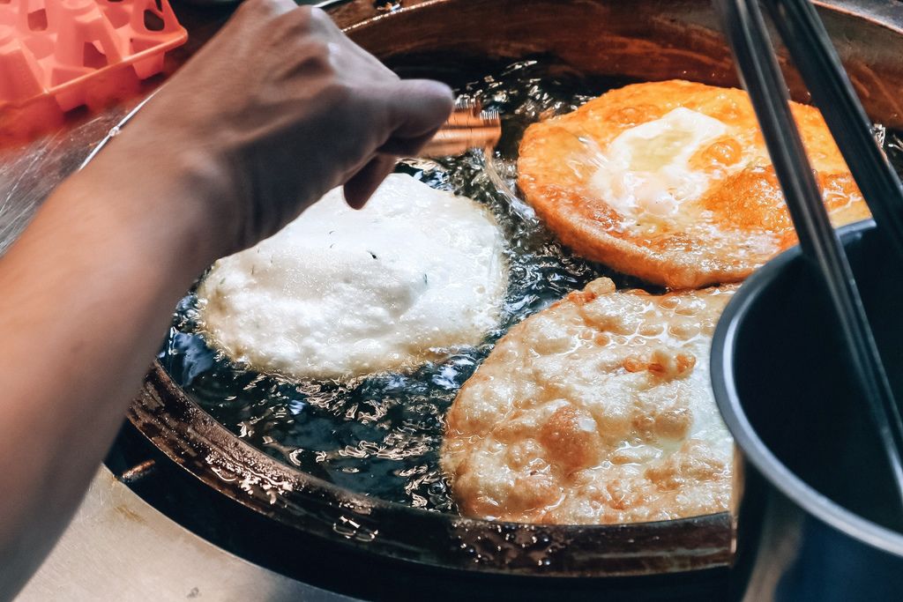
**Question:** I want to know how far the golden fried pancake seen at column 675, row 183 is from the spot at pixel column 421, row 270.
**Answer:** 141 mm

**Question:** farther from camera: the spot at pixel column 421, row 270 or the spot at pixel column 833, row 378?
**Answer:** the spot at pixel column 421, row 270

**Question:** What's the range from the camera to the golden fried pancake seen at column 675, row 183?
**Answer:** 626 mm

